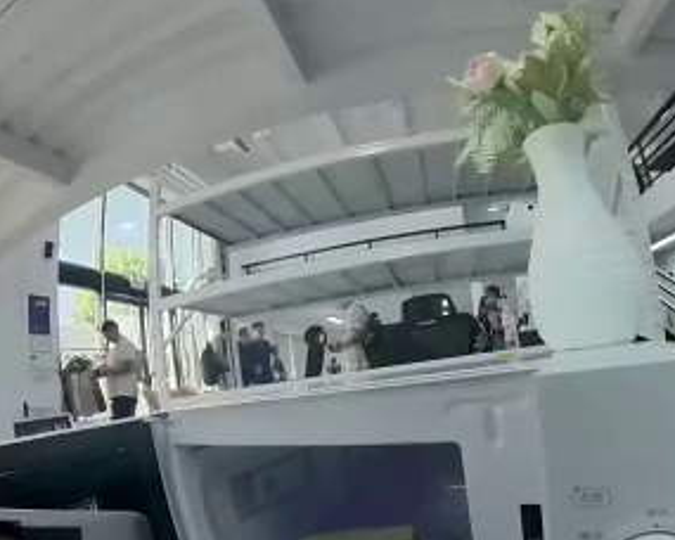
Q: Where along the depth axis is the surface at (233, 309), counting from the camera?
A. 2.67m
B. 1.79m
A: B.
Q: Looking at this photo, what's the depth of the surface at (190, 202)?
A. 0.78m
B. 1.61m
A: B.
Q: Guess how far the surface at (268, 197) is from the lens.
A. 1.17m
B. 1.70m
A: B.
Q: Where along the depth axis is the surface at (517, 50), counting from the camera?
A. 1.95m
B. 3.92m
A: A.
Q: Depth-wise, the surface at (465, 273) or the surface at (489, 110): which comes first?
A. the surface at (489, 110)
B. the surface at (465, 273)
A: A.
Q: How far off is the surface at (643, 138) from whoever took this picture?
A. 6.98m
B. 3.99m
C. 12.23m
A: B.
